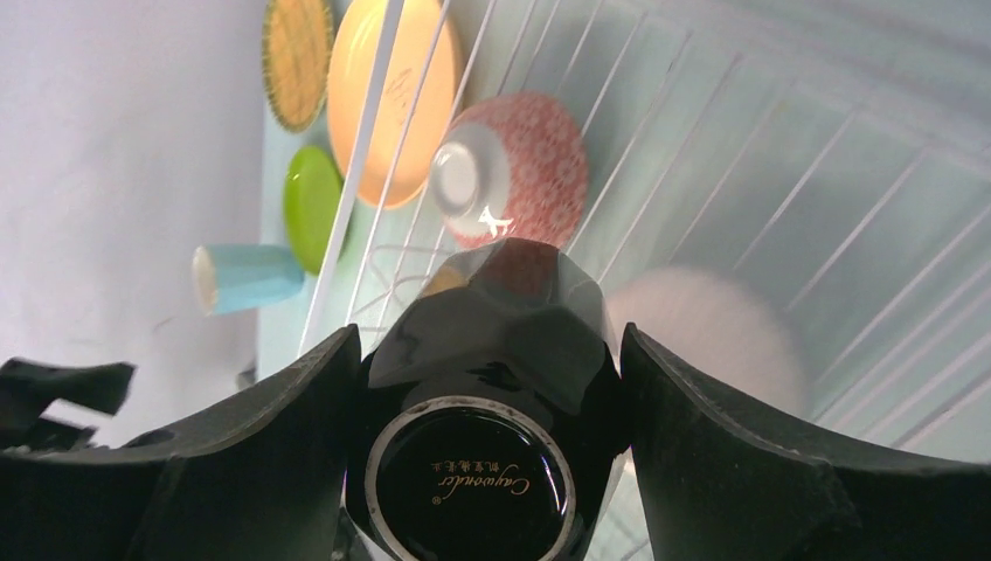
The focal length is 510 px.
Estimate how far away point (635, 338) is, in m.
0.13
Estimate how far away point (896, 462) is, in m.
0.06
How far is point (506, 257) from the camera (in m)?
0.17
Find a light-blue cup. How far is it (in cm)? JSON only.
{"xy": [245, 274], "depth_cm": 60.0}
